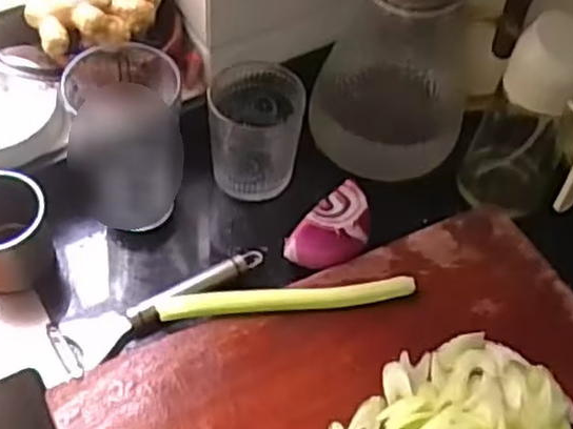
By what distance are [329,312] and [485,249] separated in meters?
0.143

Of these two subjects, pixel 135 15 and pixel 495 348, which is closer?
pixel 495 348

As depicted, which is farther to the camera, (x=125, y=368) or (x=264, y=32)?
(x=264, y=32)

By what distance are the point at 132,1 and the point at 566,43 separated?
341 mm

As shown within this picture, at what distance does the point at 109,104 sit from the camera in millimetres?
617

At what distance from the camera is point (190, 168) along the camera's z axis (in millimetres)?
689

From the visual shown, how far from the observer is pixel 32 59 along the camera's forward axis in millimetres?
645

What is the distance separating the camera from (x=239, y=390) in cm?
54.6

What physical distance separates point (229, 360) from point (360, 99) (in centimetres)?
23.3

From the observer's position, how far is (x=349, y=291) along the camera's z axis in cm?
58.7

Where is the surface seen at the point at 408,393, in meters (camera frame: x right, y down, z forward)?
(0.085, 0.126, 0.541)

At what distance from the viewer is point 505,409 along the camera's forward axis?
0.526 metres

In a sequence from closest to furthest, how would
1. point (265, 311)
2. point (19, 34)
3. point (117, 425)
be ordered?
point (117, 425)
point (265, 311)
point (19, 34)

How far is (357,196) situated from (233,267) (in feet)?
0.386

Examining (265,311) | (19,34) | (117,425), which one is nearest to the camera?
(117,425)

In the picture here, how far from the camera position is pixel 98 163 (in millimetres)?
631

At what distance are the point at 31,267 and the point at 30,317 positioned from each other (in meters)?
0.040

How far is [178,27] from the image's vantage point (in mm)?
663

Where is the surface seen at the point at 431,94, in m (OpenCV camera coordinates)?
(0.126, -0.105, 0.674)

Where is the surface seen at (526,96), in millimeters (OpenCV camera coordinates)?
(179, -89, 581)

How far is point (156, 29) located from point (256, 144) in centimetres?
13.7

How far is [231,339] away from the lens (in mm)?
567

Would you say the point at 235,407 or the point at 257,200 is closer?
the point at 235,407
